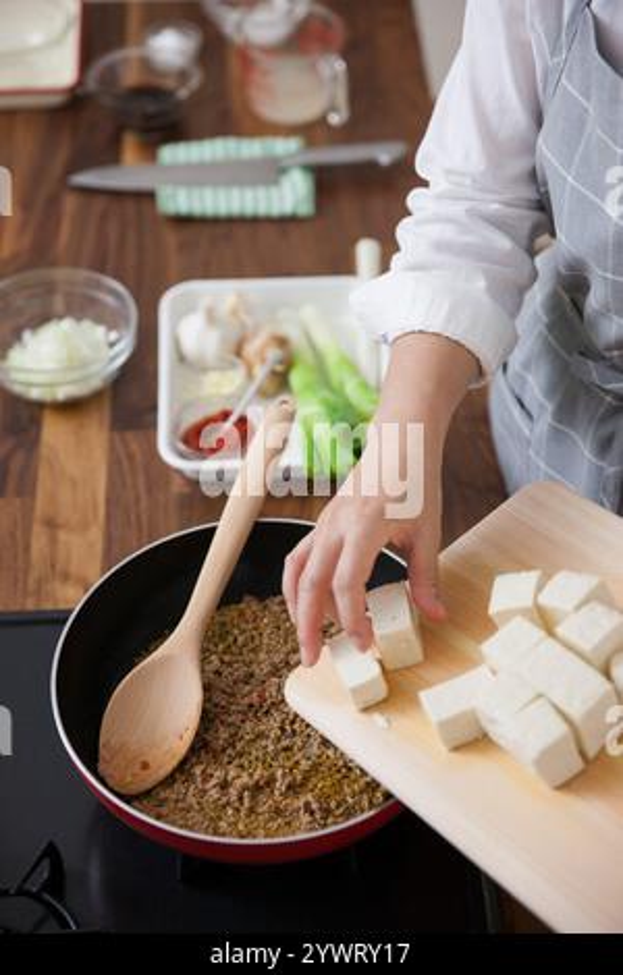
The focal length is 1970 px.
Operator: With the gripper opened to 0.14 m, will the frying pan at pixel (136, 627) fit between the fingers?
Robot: No
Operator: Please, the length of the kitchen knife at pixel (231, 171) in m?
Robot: 0.29 m
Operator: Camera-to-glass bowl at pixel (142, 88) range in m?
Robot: 1.78 m
